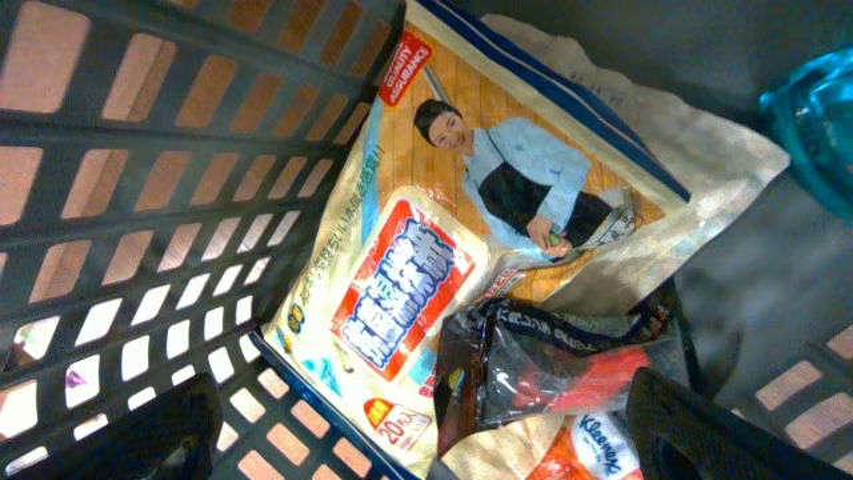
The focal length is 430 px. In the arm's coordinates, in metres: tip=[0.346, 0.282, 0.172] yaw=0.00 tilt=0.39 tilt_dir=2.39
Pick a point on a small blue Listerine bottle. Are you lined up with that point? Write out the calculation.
Small blue Listerine bottle: at (807, 111)
Going straight down, the gripper lands at: (486, 285)
Offset right in the image ≈ 0.121 m
Offset up in the image ≈ 0.072 m
Image right, in the arm's axes = (cos(yaw), sin(yaw)) = (cos(0.00), sin(0.00)) = (1.000, 0.000)
Image up, in the arm's axes = (-sin(yaw), cos(yaw)) = (0.000, 1.000)
Move = offset right * image right + offset up * image up = 0.121 * (1.000, 0.000) + 0.072 * (0.000, 1.000) = (0.121, 0.072) m
Goal = tip + move = (0.346, 0.282) + (0.121, 0.072) = (0.467, 0.354) m
Distance to move = sqrt(0.121^2 + 0.072^2) = 0.141 m
Lined up (within 0.02 m)? 0.141 >= 0.02, so no
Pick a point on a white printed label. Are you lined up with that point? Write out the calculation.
White printed label: at (605, 455)
Going straight down, the gripper lands at: (486, 285)
Offset right in the image ≈ 0.056 m
Offset up in the image ≈ -0.087 m
Image right, in the arm's axes = (cos(yaw), sin(yaw)) = (cos(0.00), sin(0.00)) = (1.000, 0.000)
Image up, in the arm's axes = (-sin(yaw), cos(yaw)) = (0.000, 1.000)
Move = offset right * image right + offset up * image up = 0.056 * (1.000, 0.000) + (-0.087) * (0.000, 1.000) = (0.056, -0.087) m
Goal = tip + move = (0.346, 0.282) + (0.056, -0.087) = (0.402, 0.195) m
Distance to move = sqrt(0.056^2 + (-0.087)^2) = 0.103 m
Lined up (within 0.02 m)? 0.103 >= 0.02, so no
